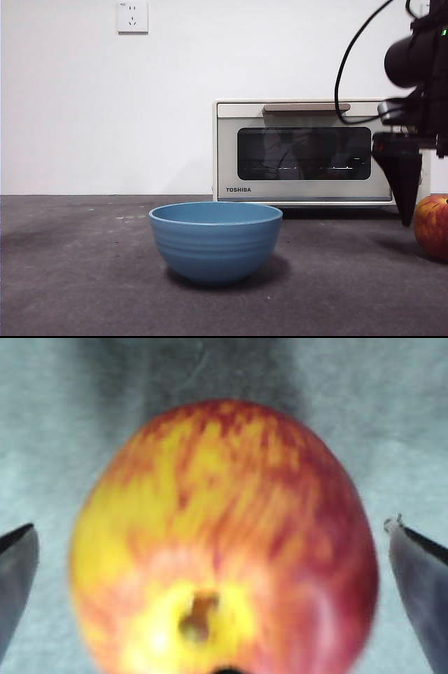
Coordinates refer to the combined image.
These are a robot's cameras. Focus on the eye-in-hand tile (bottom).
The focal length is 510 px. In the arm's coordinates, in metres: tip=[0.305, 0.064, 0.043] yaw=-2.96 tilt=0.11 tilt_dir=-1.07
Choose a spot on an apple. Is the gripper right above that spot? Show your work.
Apple: pixel (224, 548)
Spot straight below the gripper: (220, 537)
Error right in the picture ≈ 0.002 m
Error up in the picture ≈ 0.017 m (as if seen from straight overhead; perspective puts the point's pixel below the landing spot)
Picture right, in the arm's axes = (cos(yaw), sin(yaw)) = (cos(-2.96), sin(-2.96)) = (-0.984, -0.181)
Picture up, in the arm's axes = (-sin(yaw), cos(yaw)) = (0.181, -0.984)
Move = error right × picture right + error up × picture up = 0.002 × (-0.984, -0.181) + 0.017 × (0.181, -0.984) = (0.001, -0.017) m
Target = tip + move = (0.305, 0.064) + (0.001, -0.017) = (0.306, 0.047) m
Length of the move = √(0.001² + (-0.017)²) = 0.017 m
Lined up (within 0.02 m)? 0.017 < 0.02, so yes
